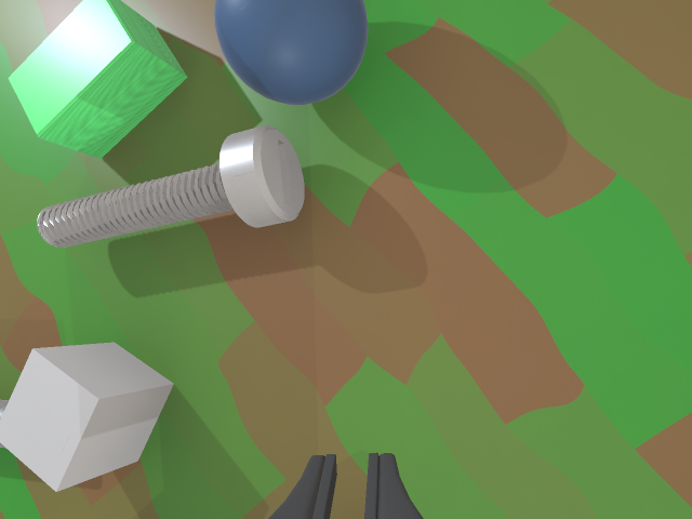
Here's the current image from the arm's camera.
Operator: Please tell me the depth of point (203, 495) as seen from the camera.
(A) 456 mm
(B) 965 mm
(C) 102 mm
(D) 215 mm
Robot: D
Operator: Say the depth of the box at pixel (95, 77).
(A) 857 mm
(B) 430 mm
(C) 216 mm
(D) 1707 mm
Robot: C
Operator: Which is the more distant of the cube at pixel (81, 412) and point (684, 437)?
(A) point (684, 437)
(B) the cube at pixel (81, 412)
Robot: B
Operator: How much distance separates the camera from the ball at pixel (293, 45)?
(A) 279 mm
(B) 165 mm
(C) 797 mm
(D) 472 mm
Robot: B
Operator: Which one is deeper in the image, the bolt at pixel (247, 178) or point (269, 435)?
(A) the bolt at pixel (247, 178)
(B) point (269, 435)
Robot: B
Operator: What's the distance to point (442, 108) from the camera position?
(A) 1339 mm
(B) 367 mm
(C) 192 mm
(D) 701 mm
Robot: C
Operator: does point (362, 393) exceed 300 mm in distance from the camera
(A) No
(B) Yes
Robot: A
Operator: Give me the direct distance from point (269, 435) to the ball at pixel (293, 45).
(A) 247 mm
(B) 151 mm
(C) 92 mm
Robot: B
